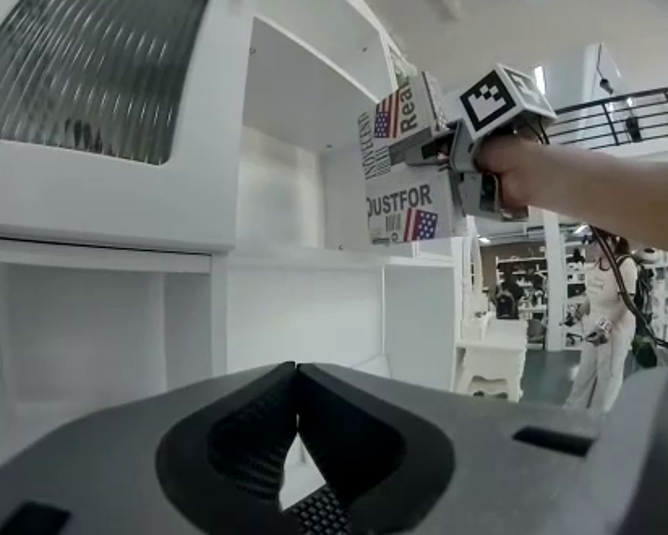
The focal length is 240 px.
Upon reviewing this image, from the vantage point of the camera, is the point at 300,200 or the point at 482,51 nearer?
the point at 300,200

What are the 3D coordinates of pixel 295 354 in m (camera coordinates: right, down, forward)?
(-0.085, 0.206, 0.559)

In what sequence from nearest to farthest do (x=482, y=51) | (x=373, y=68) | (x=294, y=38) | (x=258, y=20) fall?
(x=258, y=20) → (x=294, y=38) → (x=373, y=68) → (x=482, y=51)

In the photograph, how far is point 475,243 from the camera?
6.646 feet

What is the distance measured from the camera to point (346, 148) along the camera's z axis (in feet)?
1.95

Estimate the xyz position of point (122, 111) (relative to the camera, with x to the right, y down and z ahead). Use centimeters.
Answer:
(-15.3, -11.7, 11.8)

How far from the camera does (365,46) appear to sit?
0.54m

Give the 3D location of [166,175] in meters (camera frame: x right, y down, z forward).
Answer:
(-0.122, -0.067, 0.145)

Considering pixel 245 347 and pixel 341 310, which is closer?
pixel 245 347

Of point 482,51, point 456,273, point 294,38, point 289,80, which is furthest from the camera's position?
point 482,51

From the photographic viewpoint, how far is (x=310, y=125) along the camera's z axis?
1.617ft

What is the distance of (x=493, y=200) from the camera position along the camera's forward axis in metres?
0.25

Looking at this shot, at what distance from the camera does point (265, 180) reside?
50.2 cm

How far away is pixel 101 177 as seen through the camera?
0.11 meters

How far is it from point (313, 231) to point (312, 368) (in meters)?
0.52

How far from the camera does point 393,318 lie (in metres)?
0.83

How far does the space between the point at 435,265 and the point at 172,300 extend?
0.56 meters

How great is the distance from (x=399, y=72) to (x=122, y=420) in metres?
0.81

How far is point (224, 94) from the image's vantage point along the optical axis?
7.01 inches

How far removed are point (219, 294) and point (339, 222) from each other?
452 millimetres

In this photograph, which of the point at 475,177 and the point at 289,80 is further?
the point at 289,80

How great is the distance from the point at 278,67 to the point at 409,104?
0.22 metres

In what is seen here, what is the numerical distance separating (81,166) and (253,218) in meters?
0.38
